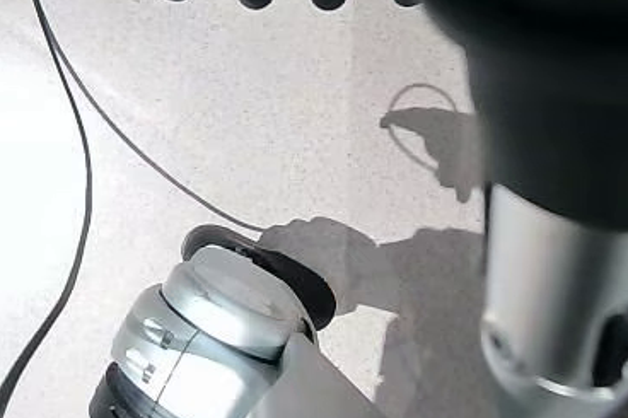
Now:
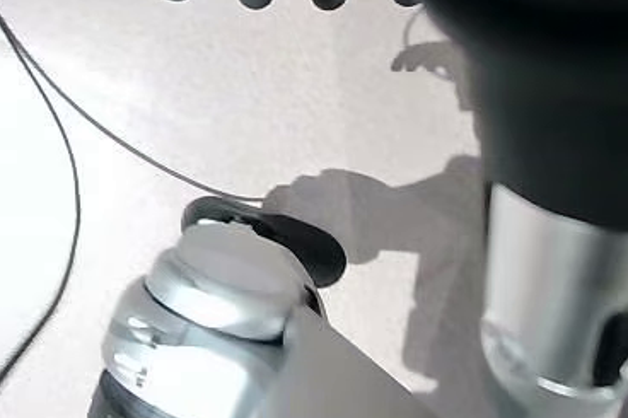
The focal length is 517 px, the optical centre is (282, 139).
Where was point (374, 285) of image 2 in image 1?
[360, 335]
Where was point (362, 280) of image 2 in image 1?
[349, 329]
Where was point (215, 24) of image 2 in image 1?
[244, 63]
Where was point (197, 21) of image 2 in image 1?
[229, 58]
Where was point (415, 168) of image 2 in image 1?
[412, 225]
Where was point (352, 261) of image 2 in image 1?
[341, 309]
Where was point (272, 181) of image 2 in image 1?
[274, 219]
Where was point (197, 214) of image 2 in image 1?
[201, 240]
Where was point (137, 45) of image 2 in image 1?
[169, 72]
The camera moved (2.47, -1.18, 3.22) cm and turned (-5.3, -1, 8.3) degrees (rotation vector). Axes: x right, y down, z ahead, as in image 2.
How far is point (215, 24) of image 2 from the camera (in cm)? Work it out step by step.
In image 1: (244, 63)
Lens distortion: small
Corrected for the turn = (244, 63) rotated by (5.3, 1, -8.3) degrees = (238, 19)
Parallax in x = 238 - 215 = 23 px
Pixels from centre = 238 - 282 = -44 px
Depth = (focal length * move right - pixels from centre * move ahead) / parallax = (517 * 2.47 - (-44) * 3.22) / 23 = (1276.99 - (-141.68)) / 23 = 1418.67 / 23 = 61.7 cm
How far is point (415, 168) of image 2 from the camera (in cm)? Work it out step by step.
In image 1: (412, 225)
Lens distortion: small
Corrected for the turn = (412, 225) rotated by (5.3, 1, -8.3) degrees = (428, 157)
Parallax in x = 428 - 415 = 13 px
Pixels from centre = 428 - 282 = 146 px
Depth = (focal length * move right - pixels from centre * move ahead) / parallax = (517 * 2.47 - 146 * 3.22) / 13 = (1276.99 - 470.12) / 13 = 806.87 / 13 = 62.1 cm
